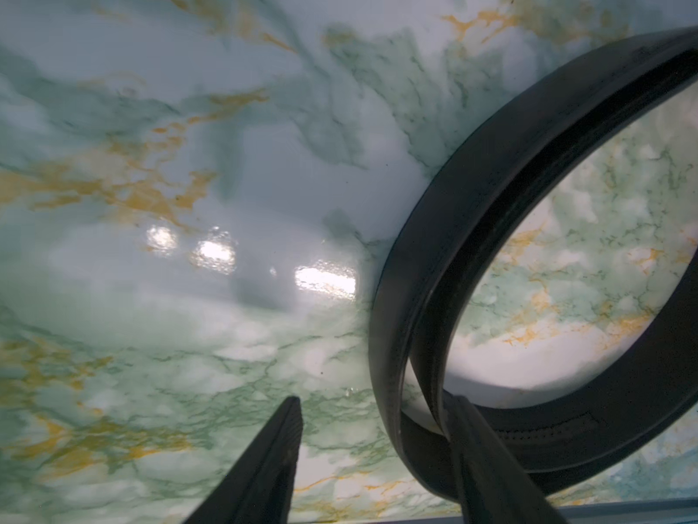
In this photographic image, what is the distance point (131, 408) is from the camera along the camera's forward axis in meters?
0.128

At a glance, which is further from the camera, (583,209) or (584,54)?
(583,209)

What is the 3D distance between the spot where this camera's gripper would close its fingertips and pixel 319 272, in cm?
5.1

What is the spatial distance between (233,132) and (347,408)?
129 millimetres

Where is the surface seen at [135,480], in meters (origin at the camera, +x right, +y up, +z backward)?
(-0.096, -0.093, -0.145)

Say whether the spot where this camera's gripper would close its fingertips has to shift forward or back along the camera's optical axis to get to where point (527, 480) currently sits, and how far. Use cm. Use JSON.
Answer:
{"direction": "back", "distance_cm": 3.5}

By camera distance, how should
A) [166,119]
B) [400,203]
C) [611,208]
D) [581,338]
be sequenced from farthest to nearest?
1. [581,338]
2. [611,208]
3. [400,203]
4. [166,119]

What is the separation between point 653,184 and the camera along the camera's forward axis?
0.440ft

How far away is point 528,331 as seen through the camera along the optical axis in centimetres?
15.8

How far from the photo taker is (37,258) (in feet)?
0.320

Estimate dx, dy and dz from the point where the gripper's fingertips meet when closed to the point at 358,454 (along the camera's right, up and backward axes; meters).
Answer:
(-0.001, -0.057, -0.076)

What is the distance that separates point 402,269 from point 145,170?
8.8 cm

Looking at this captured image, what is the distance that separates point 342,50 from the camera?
8.8 centimetres

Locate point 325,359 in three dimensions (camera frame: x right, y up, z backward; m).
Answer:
(-0.010, -0.041, -0.138)

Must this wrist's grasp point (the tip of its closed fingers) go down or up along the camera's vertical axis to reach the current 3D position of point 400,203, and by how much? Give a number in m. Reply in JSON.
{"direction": "up", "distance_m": 0.068}

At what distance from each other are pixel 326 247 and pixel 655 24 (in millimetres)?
151

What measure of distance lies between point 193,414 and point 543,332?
182mm

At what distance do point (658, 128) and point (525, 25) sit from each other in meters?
0.087

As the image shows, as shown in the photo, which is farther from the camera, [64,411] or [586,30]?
[64,411]

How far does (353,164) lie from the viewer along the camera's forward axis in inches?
4.05

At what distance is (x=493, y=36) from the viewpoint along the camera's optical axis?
93 mm

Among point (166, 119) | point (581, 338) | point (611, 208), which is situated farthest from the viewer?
point (581, 338)

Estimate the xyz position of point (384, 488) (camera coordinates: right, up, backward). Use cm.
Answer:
(2.4, -13.7, -19.6)

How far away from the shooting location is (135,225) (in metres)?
0.099

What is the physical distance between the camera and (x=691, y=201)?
0.145 m

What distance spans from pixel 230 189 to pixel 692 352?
0.902 feet

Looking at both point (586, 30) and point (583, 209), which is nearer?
point (586, 30)
